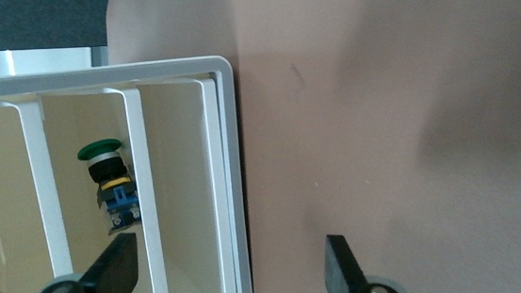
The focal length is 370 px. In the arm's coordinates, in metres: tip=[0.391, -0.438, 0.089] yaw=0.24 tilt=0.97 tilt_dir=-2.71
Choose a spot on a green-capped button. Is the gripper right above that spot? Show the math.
Green-capped button: at (103, 179)
Where the gripper would land: (366, 201)
Error right in the image ~ -0.192 m
Error up in the image ~ -0.023 m (measured parallel to the ground, though from here the point appears above the landing spot)
Image right, in the arm's axes = (cos(yaw), sin(yaw)) = (cos(0.24), sin(0.24)) = (0.971, 0.238)
Image up, in the arm's axes = (-sin(yaw), cos(yaw)) = (-0.238, 0.971)
Move = error right * image right + error up * image up = -0.192 * (0.971, 0.238) + (-0.023) * (-0.238, 0.971) = (-0.181, -0.068) m
Target = tip + move = (0.391, -0.438) + (-0.181, -0.068) = (0.210, -0.506) m
Length of the move = sqrt((-0.181)**2 + (-0.068)**2) = 0.193 m
Lined up (within 0.02 m)? 0.193 >= 0.02, so no
